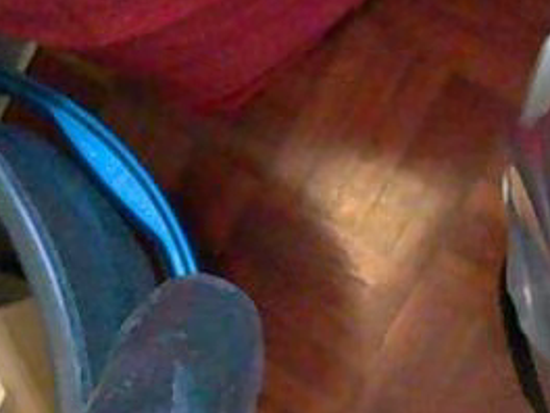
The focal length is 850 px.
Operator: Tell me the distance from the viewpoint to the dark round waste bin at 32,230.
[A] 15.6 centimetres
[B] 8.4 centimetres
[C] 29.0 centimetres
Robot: [C] 29.0 centimetres
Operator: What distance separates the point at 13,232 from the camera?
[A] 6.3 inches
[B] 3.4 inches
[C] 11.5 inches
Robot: [C] 11.5 inches
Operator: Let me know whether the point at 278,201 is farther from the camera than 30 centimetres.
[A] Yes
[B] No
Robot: [A] Yes
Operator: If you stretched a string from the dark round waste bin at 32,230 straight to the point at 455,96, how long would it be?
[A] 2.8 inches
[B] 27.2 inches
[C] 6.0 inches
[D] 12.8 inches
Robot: [D] 12.8 inches
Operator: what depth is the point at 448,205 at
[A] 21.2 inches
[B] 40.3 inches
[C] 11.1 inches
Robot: [A] 21.2 inches
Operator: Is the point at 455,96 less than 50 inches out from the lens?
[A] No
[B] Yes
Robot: [B] Yes
